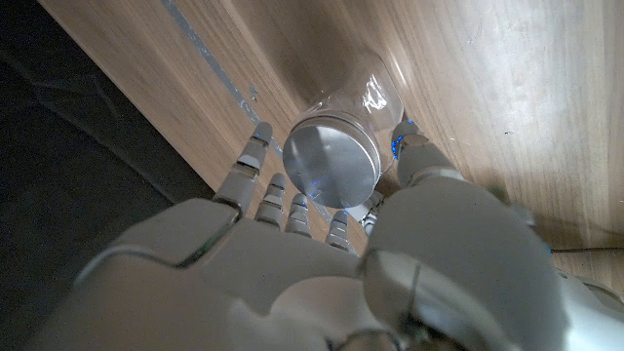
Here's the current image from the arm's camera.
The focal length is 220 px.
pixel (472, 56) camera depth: 0.182 m
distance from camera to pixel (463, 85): 0.195 m
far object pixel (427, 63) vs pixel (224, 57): Pixel (224, 57)
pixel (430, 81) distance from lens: 0.202 m
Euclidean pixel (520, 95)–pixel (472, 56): 0.053 m
